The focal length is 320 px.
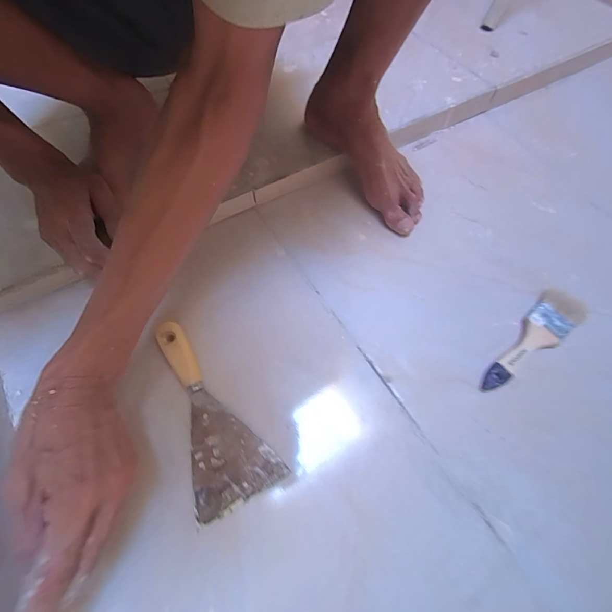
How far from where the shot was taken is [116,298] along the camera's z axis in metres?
0.26

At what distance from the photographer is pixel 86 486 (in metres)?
0.22

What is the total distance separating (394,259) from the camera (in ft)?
1.51

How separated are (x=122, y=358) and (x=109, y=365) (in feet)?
0.04

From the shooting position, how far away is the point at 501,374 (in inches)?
14.32

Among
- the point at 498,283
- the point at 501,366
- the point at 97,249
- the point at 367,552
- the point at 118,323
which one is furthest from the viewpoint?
the point at 498,283

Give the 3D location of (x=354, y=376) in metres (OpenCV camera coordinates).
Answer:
(0.056, 0.082, 0.367)

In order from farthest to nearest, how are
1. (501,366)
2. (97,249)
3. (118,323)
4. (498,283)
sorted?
(498,283), (501,366), (97,249), (118,323)

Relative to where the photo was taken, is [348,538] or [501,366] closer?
[348,538]

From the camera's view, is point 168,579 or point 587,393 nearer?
point 168,579

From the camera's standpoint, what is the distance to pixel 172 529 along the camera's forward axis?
0.966 ft

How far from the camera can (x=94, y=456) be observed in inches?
9.06

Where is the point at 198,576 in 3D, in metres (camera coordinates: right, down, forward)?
(-0.095, 0.240, 0.282)

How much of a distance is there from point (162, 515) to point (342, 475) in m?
0.17

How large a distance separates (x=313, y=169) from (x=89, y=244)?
0.30 metres

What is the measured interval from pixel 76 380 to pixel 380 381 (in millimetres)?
291

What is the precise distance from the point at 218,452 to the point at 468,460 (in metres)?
0.26

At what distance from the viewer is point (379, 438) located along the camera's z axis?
34.1 centimetres

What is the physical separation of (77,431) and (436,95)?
0.70 meters

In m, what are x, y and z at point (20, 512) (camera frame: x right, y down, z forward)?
(-0.196, 0.141, 0.218)

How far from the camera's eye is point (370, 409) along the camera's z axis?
1.158 ft

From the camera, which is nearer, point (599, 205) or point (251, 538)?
point (251, 538)

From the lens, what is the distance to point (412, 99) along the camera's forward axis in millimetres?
558
